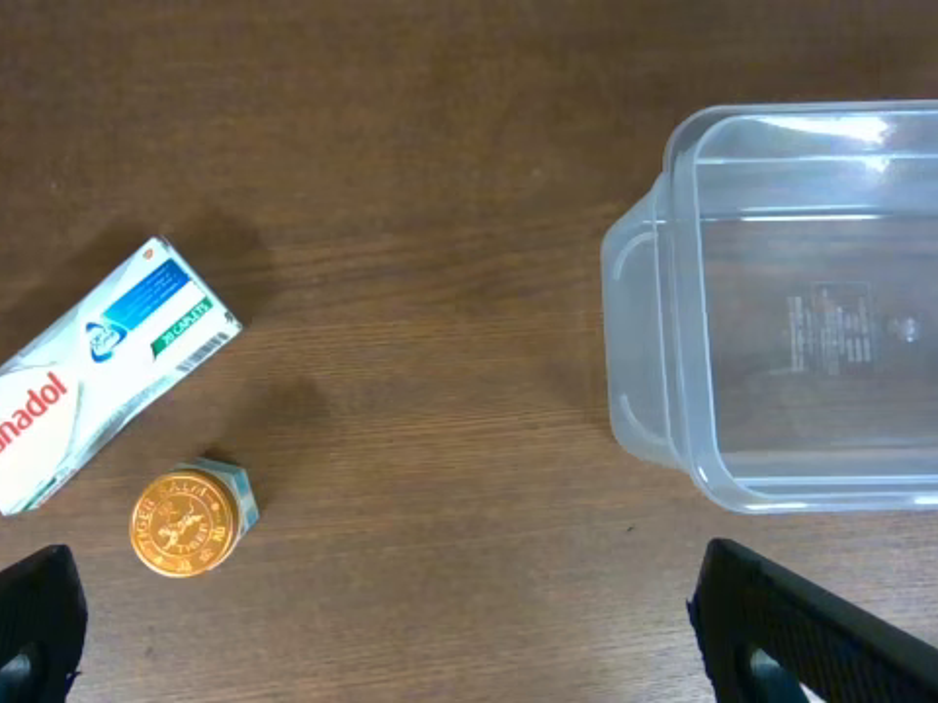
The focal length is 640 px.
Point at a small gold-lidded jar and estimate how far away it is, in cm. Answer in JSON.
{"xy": [194, 514], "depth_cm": 23.4}
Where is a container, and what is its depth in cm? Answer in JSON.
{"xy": [811, 252], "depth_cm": 30.7}
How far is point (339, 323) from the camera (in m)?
0.296
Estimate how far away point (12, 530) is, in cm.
28.1
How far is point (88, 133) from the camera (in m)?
0.300
